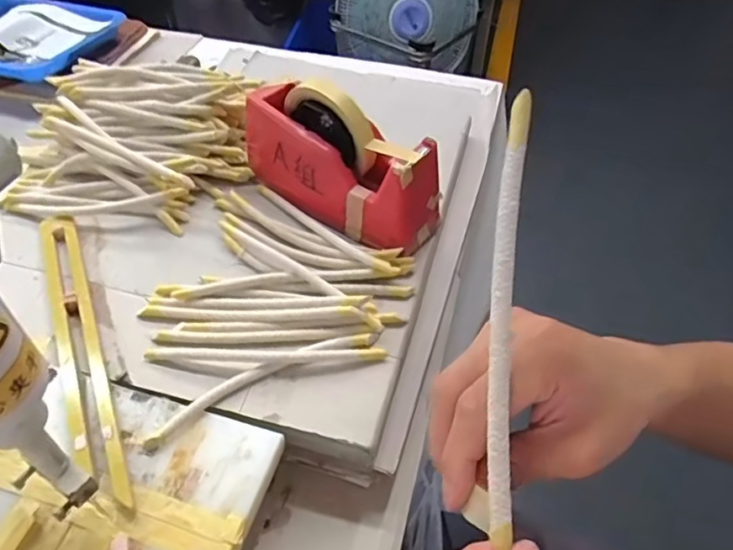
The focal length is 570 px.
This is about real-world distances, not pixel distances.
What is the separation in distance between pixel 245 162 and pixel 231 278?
0.16m

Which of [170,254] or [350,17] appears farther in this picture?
[350,17]

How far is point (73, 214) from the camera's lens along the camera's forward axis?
55.0 cm

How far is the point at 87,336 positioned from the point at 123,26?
612 millimetres

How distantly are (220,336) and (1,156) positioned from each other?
0.22 m

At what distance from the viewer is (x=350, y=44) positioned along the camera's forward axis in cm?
161.6

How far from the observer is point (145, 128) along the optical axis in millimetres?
581

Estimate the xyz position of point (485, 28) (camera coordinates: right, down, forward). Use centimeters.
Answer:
(41.1, -85.2, 196.5)

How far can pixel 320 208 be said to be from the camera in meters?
0.55

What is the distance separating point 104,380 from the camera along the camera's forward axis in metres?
0.44

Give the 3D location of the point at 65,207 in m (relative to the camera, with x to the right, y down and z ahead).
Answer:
(-0.293, -0.066, 0.553)

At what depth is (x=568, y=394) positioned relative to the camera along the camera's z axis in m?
0.25

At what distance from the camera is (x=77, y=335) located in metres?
0.46

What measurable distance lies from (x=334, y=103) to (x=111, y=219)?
0.25 m

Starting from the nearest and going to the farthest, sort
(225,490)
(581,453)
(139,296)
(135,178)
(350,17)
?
(581,453)
(225,490)
(139,296)
(135,178)
(350,17)

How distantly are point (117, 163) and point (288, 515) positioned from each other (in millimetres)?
362

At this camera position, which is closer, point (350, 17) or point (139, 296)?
point (139, 296)

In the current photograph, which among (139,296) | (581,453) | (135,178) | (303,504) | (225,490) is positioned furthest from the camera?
(135,178)

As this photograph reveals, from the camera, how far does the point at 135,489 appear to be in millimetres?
380

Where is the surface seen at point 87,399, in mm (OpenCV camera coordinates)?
(-208, 93, 424)

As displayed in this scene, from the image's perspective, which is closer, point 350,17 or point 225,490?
point 225,490

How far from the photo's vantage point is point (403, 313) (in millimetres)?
480

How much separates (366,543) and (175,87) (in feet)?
1.57
